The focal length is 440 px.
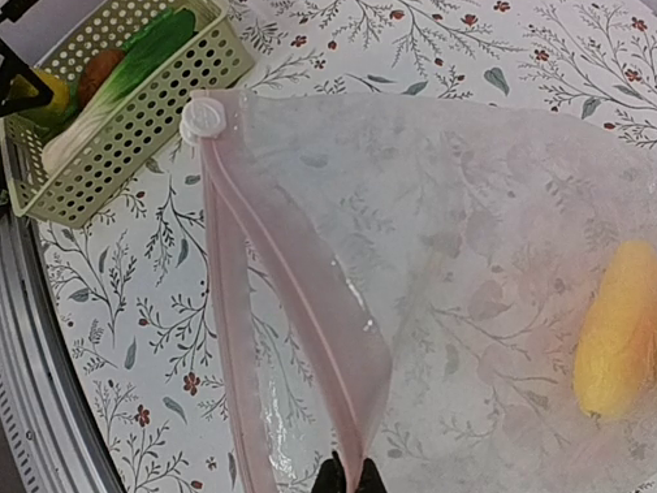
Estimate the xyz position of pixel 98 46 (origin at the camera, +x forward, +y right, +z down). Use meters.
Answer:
(0.474, -0.295, -0.254)

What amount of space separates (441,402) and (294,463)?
117mm

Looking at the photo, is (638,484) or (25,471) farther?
(25,471)

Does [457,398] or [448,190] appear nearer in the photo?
[457,398]

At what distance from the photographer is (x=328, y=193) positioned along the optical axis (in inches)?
14.05

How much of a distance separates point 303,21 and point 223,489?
18.08 inches

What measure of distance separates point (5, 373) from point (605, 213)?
635 millimetres

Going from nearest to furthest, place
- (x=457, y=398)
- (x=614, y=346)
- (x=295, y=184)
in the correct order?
(x=614, y=346) → (x=457, y=398) → (x=295, y=184)

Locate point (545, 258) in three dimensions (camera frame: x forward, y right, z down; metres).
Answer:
(0.302, 0.161, 0.009)

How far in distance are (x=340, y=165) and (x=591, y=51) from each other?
0.863 ft

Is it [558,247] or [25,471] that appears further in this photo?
[25,471]

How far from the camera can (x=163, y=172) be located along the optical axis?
0.426 meters

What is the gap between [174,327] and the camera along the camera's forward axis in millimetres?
369

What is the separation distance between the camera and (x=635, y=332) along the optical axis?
0.731ft

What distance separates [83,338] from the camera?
0.396m

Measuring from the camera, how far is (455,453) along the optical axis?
279 mm

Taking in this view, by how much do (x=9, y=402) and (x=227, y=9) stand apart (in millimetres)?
486

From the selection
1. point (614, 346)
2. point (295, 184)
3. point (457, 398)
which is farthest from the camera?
point (295, 184)

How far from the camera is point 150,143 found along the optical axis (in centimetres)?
42.0

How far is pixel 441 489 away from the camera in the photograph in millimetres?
273

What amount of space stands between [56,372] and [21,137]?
0.287 metres

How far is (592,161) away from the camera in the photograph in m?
0.310

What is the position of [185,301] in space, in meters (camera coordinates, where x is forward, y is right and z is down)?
(0.373, -0.125, 0.048)
